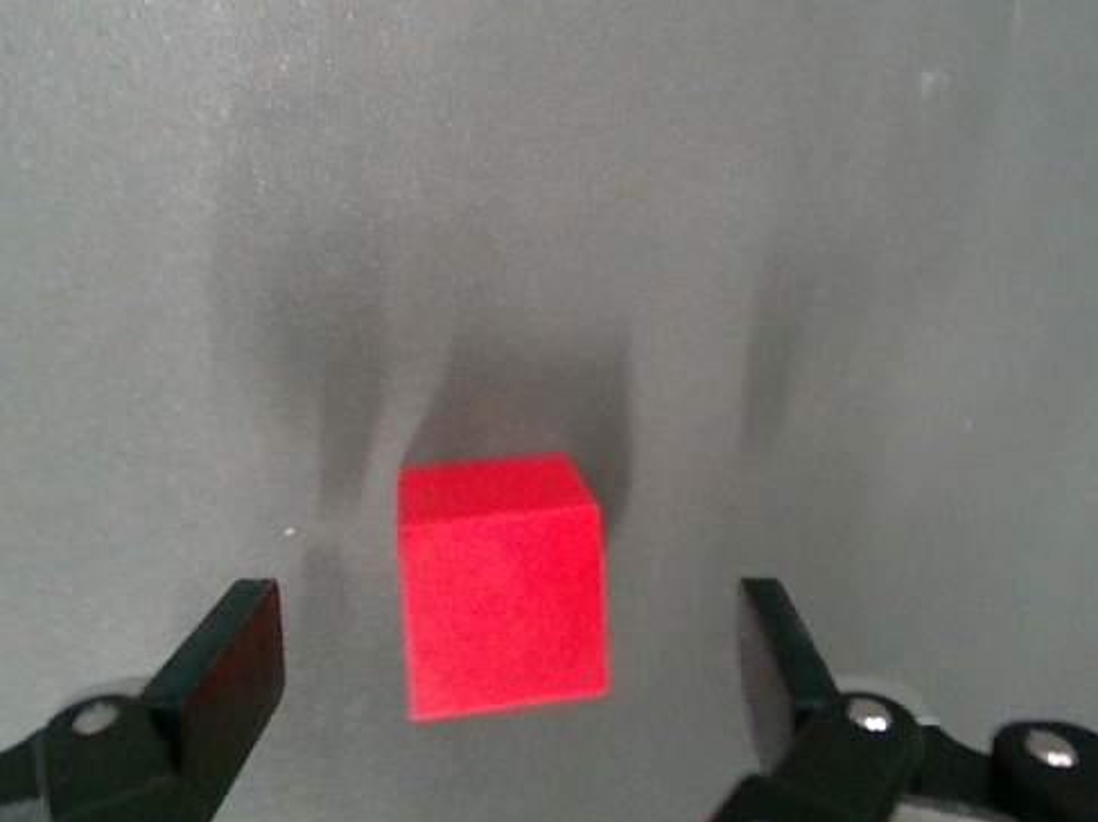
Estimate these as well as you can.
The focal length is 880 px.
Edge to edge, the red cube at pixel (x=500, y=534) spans 1.3 in.
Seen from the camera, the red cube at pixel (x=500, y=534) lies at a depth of 5.7 in.
